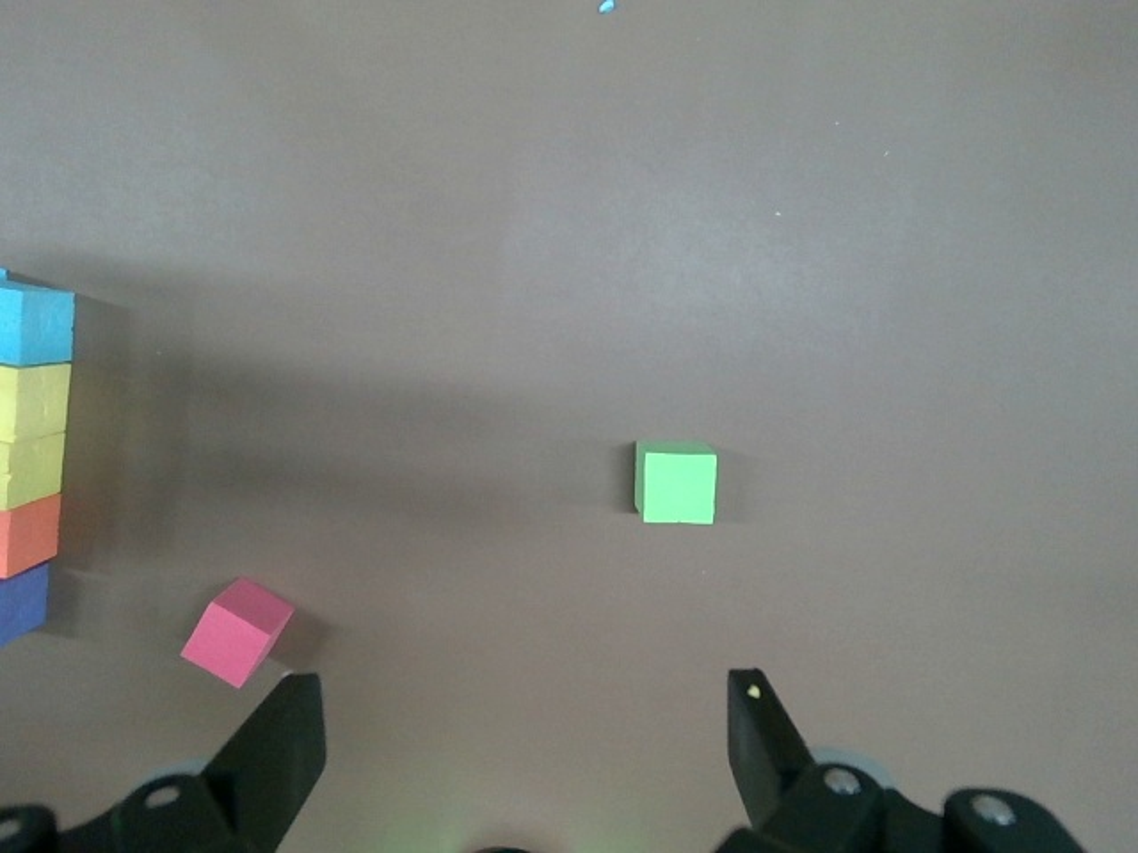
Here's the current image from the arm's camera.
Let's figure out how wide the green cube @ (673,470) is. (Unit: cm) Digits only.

6.6

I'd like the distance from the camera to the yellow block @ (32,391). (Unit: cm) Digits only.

57.4

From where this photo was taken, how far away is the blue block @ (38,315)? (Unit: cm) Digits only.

56.8

